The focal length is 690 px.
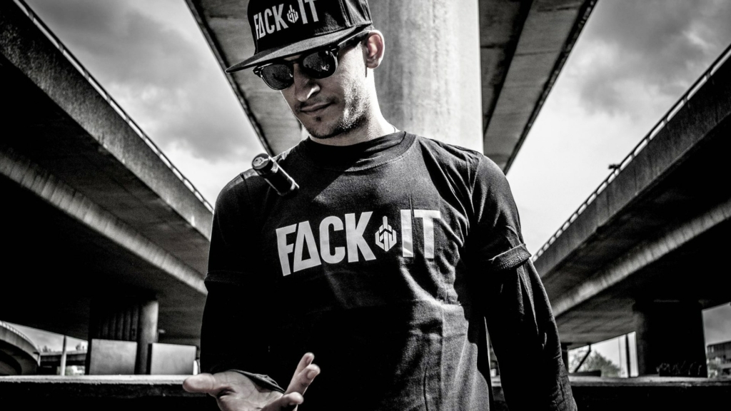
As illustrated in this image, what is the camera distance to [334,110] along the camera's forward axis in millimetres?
2291

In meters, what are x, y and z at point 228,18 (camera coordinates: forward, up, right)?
(16.08, 4.37, -3.21)

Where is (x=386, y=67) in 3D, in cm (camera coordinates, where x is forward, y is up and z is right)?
(450, 90, 14)

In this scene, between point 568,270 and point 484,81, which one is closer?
point 484,81

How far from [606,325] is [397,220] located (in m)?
42.8

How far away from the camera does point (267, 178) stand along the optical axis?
6.93 feet

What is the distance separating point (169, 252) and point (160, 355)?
21700 millimetres

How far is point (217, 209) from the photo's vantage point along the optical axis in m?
2.30

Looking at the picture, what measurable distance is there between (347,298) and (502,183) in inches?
27.7

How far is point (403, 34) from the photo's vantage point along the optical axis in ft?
15.2

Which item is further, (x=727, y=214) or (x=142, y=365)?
(x=142, y=365)

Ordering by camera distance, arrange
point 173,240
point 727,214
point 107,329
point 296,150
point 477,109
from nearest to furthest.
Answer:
point 296,150 < point 477,109 < point 727,214 < point 173,240 < point 107,329

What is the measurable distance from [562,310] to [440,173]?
34.1 m

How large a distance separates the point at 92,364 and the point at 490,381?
456cm

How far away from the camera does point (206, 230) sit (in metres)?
24.2

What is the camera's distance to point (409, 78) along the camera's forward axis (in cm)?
444

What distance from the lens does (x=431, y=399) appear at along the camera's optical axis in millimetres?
2016

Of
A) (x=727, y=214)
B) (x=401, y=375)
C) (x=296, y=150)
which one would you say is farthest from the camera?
(x=727, y=214)

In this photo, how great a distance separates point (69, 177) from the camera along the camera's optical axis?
17.2m

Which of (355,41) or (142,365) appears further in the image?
(142,365)

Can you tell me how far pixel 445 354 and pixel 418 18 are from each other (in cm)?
315

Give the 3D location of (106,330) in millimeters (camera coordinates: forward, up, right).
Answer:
(30234, -5467, -11388)

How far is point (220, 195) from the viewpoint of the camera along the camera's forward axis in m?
2.34
